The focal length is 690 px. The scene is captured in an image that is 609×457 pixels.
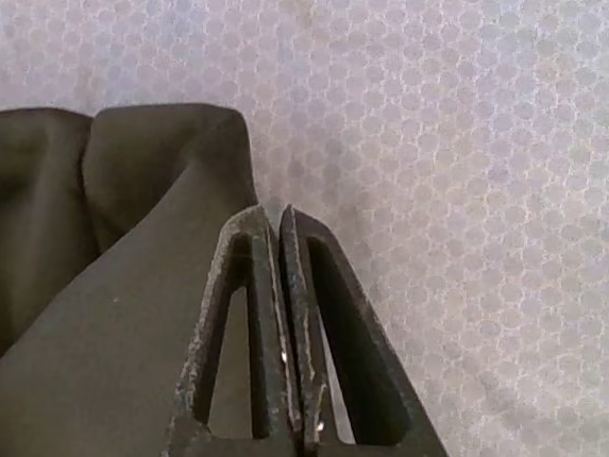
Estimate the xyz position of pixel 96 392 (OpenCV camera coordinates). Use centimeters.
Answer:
(-5.6, 4.4, 17.7)

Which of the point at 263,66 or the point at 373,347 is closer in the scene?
the point at 373,347

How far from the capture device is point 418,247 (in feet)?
0.798

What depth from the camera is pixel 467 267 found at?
0.792 ft

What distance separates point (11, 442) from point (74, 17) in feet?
0.525

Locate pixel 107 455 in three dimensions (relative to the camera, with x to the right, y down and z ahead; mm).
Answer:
(-54, 62, 177)

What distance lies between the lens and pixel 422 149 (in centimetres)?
24.4

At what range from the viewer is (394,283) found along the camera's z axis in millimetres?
244

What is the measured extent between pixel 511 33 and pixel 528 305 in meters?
0.092

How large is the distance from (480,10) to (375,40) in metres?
0.036

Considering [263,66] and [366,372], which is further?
[263,66]

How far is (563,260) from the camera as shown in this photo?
0.239 meters

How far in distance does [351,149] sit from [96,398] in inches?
4.88

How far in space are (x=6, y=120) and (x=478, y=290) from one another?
0.170 m

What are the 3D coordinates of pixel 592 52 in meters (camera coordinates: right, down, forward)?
(0.094, -0.058, 0.241)

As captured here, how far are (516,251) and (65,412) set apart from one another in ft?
0.509

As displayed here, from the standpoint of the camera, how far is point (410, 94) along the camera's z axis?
24.5 cm

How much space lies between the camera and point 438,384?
0.241 metres

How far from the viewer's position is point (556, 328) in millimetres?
239

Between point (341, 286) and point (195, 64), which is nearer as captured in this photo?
point (341, 286)

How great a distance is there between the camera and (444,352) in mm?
241
